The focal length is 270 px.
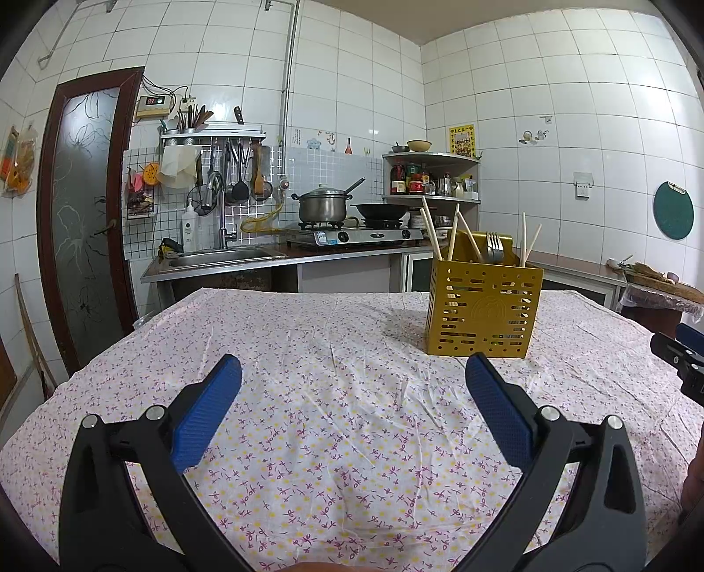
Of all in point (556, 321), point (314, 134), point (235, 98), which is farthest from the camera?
point (314, 134)

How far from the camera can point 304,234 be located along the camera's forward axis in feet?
4.156

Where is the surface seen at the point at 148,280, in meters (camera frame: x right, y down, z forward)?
(-0.705, -0.002, 0.750)

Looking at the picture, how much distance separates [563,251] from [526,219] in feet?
1.187

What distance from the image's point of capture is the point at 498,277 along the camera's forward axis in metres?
0.314

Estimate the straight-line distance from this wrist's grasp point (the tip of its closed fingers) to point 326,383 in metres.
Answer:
0.177

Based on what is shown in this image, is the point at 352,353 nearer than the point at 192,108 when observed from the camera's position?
Yes

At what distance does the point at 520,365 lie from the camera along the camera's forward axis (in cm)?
30.7

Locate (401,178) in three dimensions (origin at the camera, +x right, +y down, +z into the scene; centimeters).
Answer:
(37.9, -78.8, 195.5)

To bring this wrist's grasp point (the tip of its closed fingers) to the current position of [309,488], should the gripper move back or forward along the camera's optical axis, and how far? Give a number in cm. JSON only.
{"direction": "forward", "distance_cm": 2.2}

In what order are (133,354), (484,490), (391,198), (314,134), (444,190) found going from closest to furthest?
(484,490) < (133,354) < (314,134) < (444,190) < (391,198)

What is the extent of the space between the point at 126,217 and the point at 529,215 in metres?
2.499

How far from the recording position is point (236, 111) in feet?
4.119

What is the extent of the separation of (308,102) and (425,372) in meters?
1.801

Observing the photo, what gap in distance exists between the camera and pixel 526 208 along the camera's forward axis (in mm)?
1586

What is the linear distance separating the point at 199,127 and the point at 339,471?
159.6 cm

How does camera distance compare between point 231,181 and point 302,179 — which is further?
point 302,179

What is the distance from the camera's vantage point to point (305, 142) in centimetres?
156.6

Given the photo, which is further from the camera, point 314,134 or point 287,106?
point 314,134

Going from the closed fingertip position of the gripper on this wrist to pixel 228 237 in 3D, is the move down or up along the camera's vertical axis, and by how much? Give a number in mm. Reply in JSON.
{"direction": "up", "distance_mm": 261}

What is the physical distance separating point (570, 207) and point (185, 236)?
7.615 ft

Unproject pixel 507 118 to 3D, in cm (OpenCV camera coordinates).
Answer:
(116.6, -122.4, 151.9)

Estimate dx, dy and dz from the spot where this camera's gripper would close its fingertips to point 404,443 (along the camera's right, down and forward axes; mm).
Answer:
(45, 104, 71)

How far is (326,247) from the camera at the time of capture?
1245mm

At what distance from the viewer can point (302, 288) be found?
1.142 metres

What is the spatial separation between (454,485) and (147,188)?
63.44 inches

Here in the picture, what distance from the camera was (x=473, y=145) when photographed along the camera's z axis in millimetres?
1824
